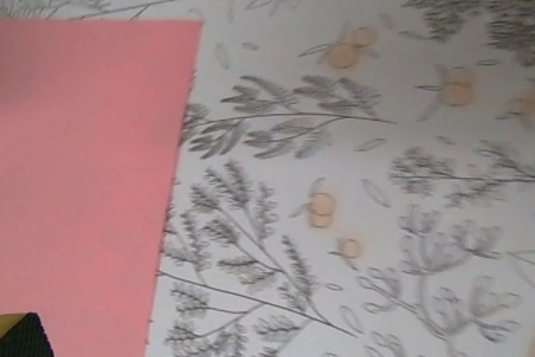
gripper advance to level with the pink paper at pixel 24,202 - 15.9 centimetres.
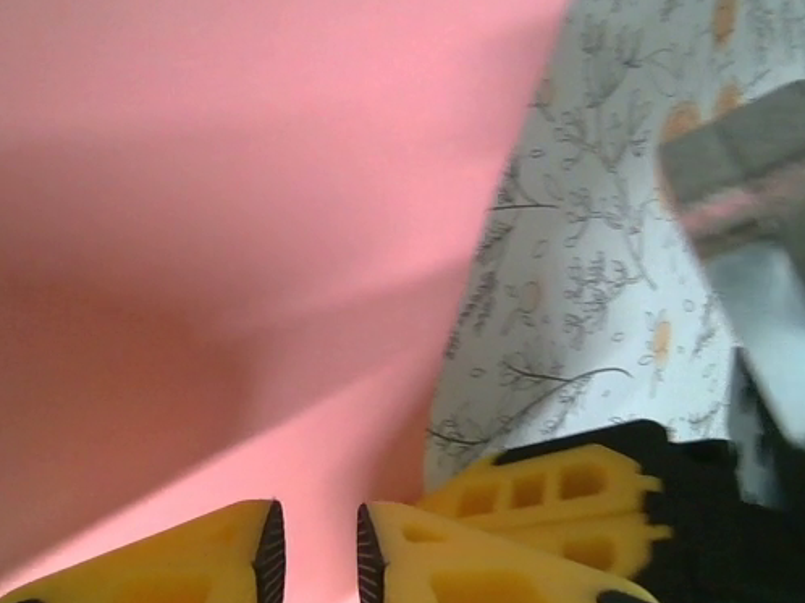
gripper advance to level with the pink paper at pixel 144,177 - 2.3 centimetres.
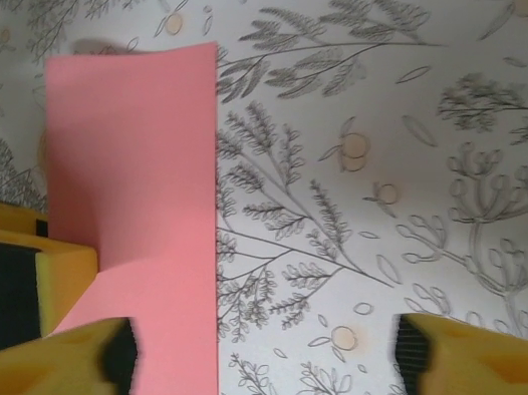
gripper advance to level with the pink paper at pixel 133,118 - 11.0 centimetres.
